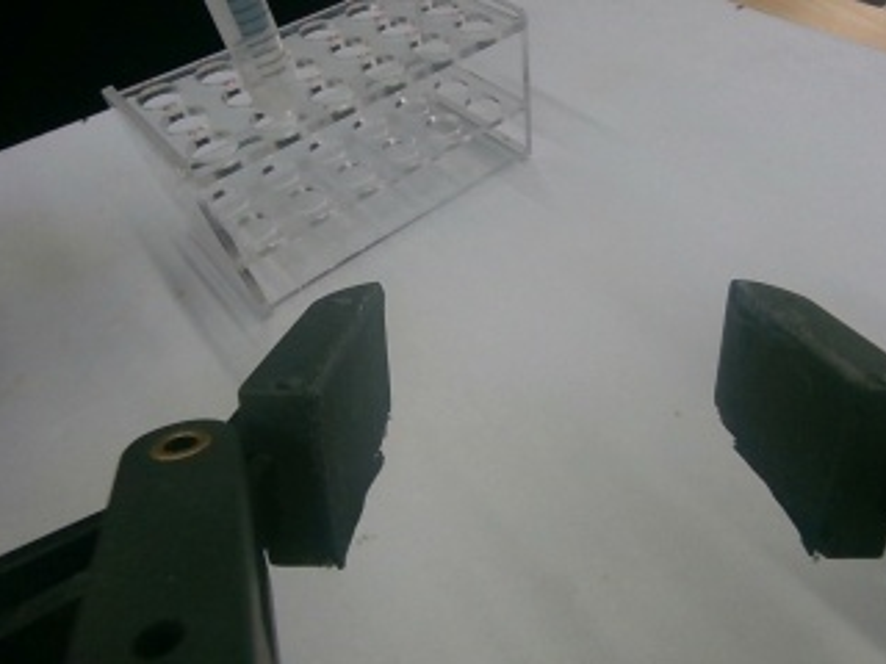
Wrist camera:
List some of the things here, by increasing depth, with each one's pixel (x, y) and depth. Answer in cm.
1. clear plastic tube: [264, 67], 20.0 cm
2. clear plastic container: [294, 150], 22.3 cm

